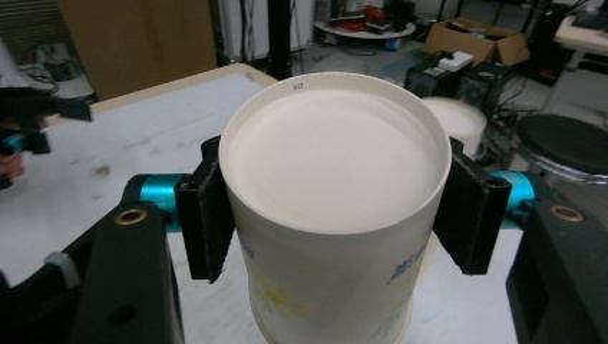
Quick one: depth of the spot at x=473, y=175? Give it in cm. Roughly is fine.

roughly 8 cm

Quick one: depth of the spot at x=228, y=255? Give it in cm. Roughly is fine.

roughly 34 cm

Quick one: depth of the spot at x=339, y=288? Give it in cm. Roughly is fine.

roughly 8 cm

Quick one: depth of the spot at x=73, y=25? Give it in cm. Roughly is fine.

roughly 152 cm

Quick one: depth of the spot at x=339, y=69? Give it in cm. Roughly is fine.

roughly 240 cm

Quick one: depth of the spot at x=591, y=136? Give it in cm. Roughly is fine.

roughly 95 cm

